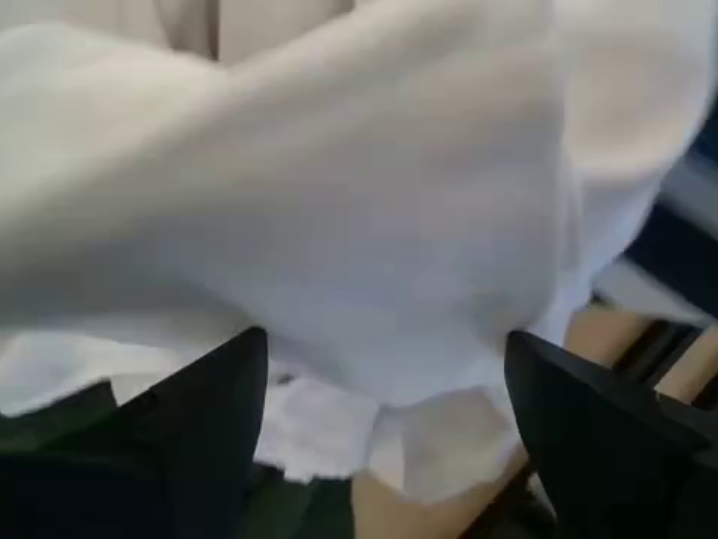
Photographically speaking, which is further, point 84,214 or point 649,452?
point 84,214

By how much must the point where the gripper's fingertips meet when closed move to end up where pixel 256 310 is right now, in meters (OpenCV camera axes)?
(-0.032, -0.009, 0.003)

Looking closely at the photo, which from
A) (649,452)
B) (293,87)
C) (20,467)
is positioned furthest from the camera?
(293,87)

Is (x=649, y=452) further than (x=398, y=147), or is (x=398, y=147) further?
(x=398, y=147)

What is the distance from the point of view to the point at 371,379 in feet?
0.41

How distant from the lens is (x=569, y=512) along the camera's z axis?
3.28 inches

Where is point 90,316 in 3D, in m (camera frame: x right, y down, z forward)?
(-0.065, 0.011, 0.115)

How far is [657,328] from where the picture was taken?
13.42 inches

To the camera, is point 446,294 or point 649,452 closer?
point 649,452

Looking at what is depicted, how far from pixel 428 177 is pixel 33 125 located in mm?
88

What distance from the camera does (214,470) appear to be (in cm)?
7.0

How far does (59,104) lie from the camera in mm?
106

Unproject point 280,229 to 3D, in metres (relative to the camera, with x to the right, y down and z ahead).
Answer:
(-0.017, -0.008, 0.102)

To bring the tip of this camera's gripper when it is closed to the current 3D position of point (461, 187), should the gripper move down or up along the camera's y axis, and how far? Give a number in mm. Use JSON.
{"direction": "up", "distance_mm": 36}

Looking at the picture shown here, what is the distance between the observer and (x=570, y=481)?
0.08 metres

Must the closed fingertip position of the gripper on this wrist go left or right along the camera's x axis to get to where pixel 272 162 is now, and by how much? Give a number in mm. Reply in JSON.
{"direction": "left", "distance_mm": 25}

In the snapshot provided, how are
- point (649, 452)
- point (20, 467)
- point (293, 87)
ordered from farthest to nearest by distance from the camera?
point (293, 87) > point (649, 452) > point (20, 467)

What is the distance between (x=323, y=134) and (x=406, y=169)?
0.061 feet

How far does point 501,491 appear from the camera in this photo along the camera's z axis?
0.31 m

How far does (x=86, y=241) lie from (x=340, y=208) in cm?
5.4

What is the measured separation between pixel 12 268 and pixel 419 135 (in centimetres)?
9.2

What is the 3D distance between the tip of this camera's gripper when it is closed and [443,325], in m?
0.02

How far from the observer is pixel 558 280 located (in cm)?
11.3

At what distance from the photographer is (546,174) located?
4.11 inches

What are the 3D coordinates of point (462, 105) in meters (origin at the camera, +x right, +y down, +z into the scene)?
(0.020, -0.032, 0.096)

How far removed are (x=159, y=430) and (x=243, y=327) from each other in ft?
0.19

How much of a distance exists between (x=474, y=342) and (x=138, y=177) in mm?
86
